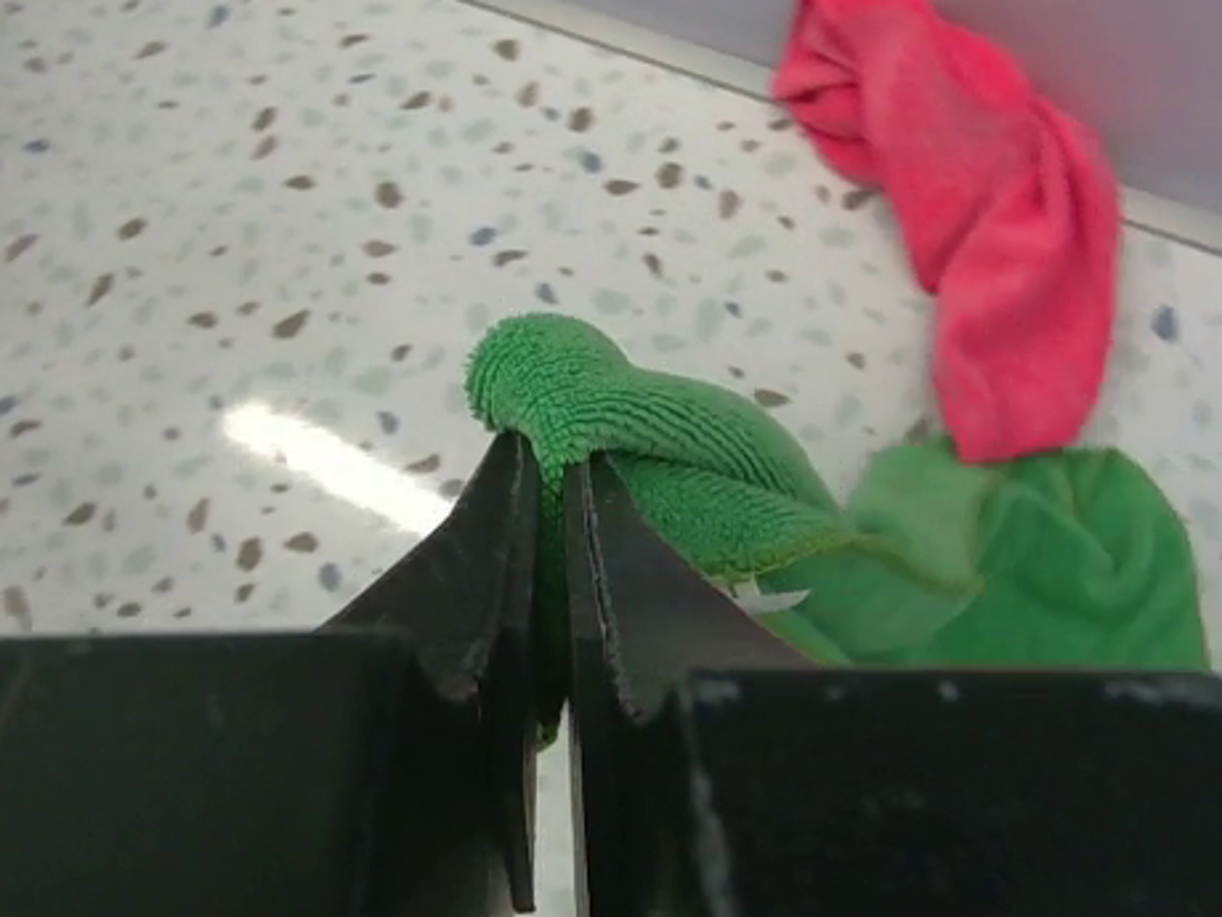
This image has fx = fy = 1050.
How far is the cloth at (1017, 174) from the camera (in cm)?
53.2
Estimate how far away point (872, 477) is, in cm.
54.4
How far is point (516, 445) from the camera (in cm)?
13.6
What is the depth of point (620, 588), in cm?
9.0
